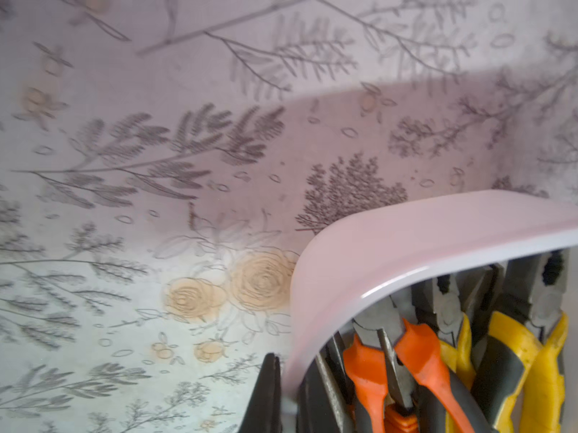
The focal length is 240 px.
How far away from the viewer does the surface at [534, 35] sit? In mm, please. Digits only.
107
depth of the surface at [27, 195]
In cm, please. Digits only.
10.8
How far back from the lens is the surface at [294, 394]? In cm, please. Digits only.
7.5
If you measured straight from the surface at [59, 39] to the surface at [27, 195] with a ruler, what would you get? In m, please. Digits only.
0.061
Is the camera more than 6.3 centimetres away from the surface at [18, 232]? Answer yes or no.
Yes
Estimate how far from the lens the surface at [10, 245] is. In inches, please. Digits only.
4.5
